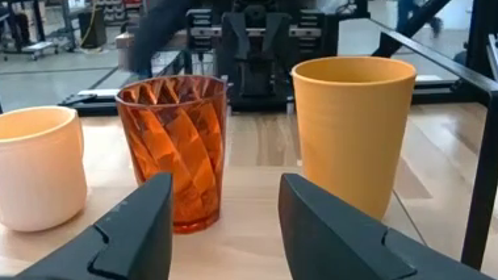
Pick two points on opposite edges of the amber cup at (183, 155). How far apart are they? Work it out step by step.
Physical span ≈ 7.4 cm
Edge pixels: (132, 155), (224, 155)
Span in the image = 224 - 132 = 92 px
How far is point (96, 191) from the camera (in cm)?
44.7
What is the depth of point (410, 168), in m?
0.499
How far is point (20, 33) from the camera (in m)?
4.575
